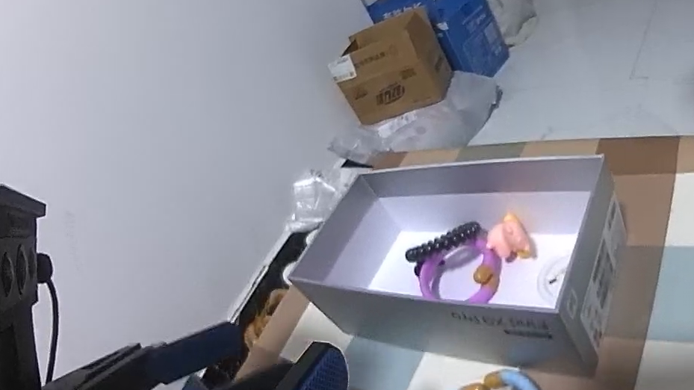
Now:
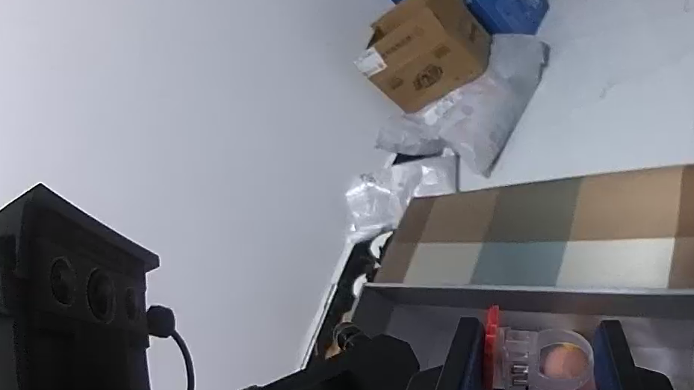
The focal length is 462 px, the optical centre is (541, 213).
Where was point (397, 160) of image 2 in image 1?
[345, 164]
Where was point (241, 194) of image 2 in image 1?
[201, 159]
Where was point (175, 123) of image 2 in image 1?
[160, 75]
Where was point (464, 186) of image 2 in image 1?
hidden
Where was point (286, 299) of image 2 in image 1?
[219, 268]
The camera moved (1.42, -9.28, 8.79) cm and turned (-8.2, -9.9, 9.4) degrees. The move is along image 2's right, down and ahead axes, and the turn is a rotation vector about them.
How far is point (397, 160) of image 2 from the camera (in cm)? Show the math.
Match in image 1: (345, 164)
Lens distortion: too large to triangulate
Depth by eye ≈ 115.6 cm
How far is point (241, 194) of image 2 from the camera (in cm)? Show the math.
Match in image 1: (201, 159)
Lens distortion: too large to triangulate
Depth by eye ≈ 85.3 cm
